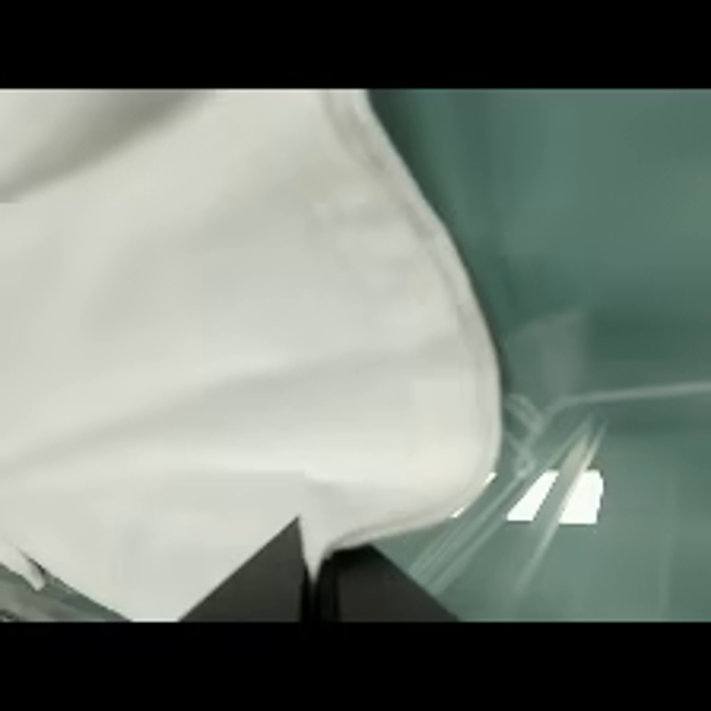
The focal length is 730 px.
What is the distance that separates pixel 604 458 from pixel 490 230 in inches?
2.26

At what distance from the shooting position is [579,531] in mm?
180

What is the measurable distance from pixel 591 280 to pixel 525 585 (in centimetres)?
9.6

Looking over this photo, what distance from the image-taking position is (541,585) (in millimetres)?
198

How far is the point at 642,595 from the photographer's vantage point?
6.91 inches

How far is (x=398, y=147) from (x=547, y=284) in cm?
4.4

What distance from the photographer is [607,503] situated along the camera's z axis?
169 millimetres

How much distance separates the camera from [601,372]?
0.501 feet

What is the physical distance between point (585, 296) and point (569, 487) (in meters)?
0.05

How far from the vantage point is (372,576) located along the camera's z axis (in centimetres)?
15.1

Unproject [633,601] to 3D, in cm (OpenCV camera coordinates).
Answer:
(7.9, 5.1, 17.9)

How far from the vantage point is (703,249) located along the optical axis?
126mm

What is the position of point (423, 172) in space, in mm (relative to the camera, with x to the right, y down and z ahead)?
(25, -48, 157)

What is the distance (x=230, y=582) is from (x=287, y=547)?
24 millimetres

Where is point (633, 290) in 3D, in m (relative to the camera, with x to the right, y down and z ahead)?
(0.062, -0.020, 0.139)

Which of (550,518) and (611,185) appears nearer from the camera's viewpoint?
(611,185)

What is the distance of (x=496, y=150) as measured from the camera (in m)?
0.14

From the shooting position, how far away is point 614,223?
13.4 cm

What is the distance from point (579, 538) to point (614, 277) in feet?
0.23
